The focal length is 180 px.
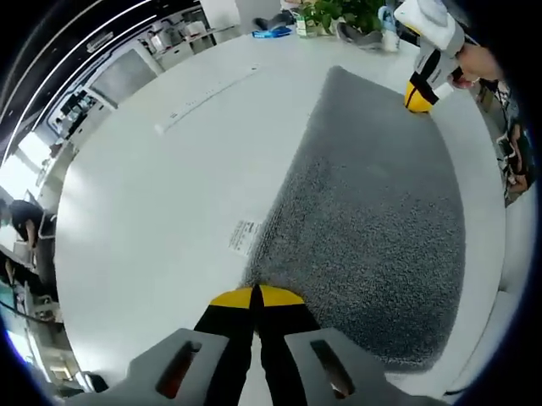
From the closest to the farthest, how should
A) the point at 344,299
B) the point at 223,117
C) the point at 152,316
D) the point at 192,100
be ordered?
the point at 344,299
the point at 152,316
the point at 223,117
the point at 192,100

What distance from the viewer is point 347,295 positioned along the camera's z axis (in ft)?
0.329

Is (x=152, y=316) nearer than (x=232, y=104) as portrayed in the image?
Yes

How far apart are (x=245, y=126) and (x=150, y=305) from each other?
23.5cm

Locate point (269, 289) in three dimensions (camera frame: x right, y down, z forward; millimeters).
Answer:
(3, 49, 97)

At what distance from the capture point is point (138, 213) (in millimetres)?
186

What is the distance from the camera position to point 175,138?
0.238 metres

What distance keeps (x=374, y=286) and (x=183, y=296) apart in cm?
15.4

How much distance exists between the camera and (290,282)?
11.1 centimetres

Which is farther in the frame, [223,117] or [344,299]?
[223,117]

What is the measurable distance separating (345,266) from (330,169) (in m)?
0.081

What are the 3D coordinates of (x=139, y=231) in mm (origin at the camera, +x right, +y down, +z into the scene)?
(-147, 31, 173)

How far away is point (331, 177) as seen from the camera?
0.142 m

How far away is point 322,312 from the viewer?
9.9cm

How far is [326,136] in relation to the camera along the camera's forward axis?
0.163m

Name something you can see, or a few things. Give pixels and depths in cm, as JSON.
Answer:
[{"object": "round white table", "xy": [152, 220], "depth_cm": 17.6}, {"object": "grey shaggy rectangular towel", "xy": [373, 220], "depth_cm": 12.0}, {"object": "white care label", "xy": [240, 236], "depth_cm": 14.9}]

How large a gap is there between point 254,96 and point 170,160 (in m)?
0.163

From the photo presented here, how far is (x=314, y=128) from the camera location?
0.174 meters
